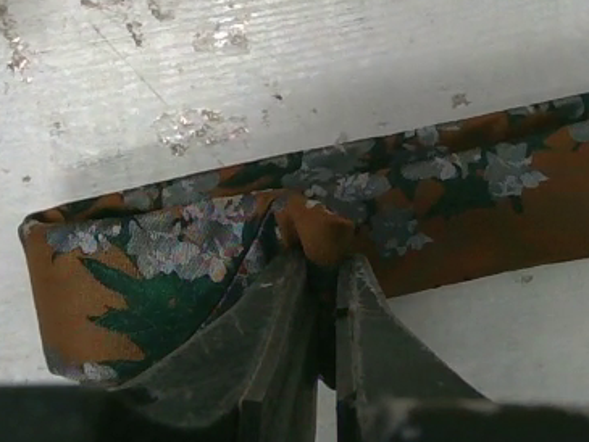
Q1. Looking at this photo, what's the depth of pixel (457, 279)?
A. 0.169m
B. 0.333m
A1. A

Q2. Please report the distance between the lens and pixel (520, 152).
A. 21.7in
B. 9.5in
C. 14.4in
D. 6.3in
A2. D

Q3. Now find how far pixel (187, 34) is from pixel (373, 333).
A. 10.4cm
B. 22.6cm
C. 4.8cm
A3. A

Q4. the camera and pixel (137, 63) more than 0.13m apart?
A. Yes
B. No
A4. A

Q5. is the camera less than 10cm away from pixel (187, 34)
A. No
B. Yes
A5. A

